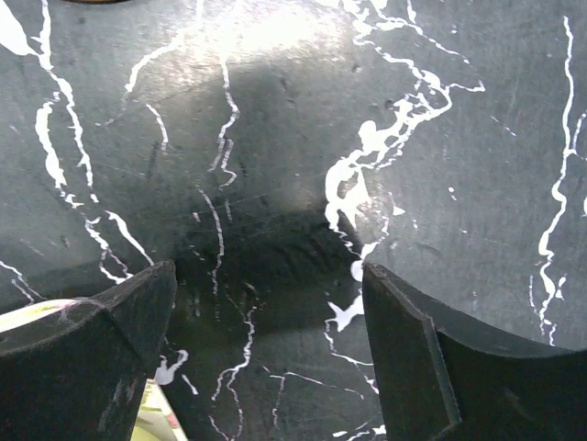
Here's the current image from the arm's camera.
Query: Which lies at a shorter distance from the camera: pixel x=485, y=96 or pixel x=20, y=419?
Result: Pixel x=20, y=419
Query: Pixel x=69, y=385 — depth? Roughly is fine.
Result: 75 mm
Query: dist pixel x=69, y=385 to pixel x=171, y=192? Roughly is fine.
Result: 81 mm
